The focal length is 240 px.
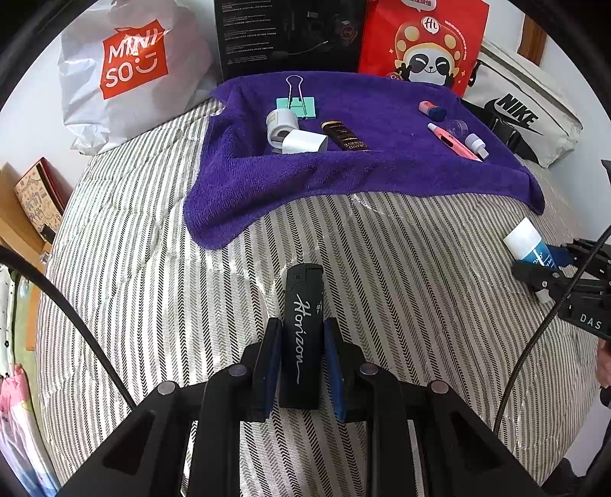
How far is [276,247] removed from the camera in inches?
5.85

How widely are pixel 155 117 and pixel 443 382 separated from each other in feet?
1.216

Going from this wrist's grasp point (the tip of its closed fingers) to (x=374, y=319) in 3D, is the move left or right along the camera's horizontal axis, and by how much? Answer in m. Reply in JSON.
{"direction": "right", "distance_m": 0.042}

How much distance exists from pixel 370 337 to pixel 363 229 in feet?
0.242

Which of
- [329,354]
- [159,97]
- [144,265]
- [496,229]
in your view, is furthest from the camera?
[159,97]

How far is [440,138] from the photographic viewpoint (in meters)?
0.217

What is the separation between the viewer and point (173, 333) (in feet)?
0.397

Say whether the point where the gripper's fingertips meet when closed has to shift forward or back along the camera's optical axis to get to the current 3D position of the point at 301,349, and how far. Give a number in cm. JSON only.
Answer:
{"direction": "back", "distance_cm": 1.9}

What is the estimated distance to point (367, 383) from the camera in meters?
0.071

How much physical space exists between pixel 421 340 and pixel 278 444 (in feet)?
0.327

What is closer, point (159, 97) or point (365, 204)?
point (365, 204)

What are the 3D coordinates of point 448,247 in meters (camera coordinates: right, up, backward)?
(0.112, 0.014, -0.153)

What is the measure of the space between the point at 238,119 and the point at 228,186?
0.263ft

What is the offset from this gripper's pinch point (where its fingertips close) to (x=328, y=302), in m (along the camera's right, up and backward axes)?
(0.016, 0.013, -0.003)

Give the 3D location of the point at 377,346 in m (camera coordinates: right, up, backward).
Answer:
(0.042, -0.045, -0.121)

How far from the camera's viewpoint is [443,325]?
0.412ft

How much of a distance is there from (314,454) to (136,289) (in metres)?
0.151

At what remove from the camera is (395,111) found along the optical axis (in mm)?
244

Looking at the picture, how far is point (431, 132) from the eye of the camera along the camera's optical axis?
22.7 cm

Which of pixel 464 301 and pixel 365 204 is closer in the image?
pixel 464 301

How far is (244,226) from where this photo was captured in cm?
15.5

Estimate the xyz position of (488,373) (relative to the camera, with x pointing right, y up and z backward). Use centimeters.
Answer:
(12.6, -7.3, -10.7)

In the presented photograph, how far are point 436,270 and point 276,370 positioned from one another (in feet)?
0.406

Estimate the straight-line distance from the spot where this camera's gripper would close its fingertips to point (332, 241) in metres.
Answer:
0.058

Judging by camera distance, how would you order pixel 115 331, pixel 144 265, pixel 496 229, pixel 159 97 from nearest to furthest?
pixel 115 331 → pixel 144 265 → pixel 496 229 → pixel 159 97

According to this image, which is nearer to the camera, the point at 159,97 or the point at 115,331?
the point at 115,331

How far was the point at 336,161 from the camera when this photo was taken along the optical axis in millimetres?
142
